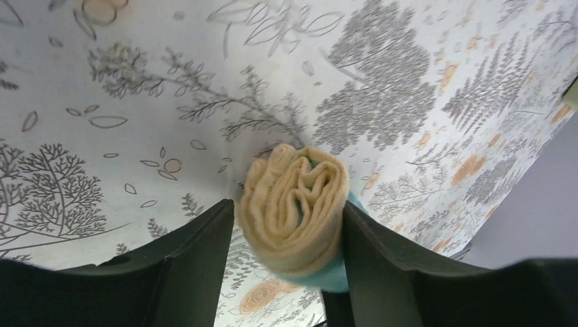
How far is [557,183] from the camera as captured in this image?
61.0cm

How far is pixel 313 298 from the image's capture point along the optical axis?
12.38 inches

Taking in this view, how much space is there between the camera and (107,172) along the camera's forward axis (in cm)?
11.3

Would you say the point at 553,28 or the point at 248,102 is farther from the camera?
the point at 553,28

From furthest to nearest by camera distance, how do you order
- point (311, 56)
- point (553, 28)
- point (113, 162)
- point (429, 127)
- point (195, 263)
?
point (553, 28) > point (429, 127) > point (311, 56) > point (113, 162) > point (195, 263)

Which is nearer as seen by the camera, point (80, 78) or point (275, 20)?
point (80, 78)

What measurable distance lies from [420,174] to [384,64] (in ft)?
0.515

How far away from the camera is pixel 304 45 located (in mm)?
132

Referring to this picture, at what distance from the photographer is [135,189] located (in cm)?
12.4

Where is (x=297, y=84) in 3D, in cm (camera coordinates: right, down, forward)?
(0.4, -3.9, 14.2)

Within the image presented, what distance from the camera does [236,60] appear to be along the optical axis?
0.118 m

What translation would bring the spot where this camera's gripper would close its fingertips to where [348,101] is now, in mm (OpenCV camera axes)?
(36, -57, 20)

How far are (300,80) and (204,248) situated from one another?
8.8 cm

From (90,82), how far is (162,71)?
22 millimetres

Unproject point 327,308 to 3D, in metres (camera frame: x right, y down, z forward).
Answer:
(0.021, 0.082, 0.168)

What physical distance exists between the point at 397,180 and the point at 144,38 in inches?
9.22

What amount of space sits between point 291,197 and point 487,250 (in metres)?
0.791

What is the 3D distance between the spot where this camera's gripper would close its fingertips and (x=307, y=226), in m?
0.034

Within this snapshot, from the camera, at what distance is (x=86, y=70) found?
91mm

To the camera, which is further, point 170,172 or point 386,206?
point 386,206

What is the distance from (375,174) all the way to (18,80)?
215mm

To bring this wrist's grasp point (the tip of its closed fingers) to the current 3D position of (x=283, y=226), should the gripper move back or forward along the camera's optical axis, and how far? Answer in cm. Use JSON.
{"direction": "back", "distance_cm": 2.9}

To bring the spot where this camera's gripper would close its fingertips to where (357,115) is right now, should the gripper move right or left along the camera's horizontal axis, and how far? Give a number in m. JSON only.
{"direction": "right", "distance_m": 0.044}

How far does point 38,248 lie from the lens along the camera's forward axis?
0.374ft

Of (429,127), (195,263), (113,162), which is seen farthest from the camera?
(429,127)

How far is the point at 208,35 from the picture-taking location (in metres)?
0.106

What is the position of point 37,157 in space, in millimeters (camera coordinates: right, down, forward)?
(-84, -3, 97)
